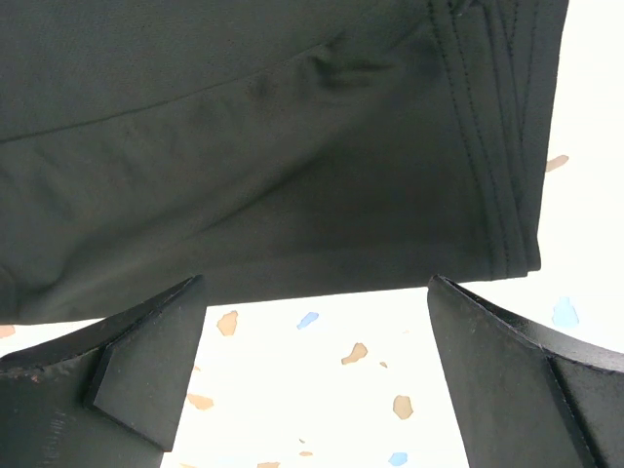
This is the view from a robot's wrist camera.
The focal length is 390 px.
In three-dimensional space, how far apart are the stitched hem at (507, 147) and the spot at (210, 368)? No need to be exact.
0.20 metres.
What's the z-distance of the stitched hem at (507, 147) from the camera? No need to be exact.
0.16 metres.
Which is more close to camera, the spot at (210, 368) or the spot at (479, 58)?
The spot at (479, 58).
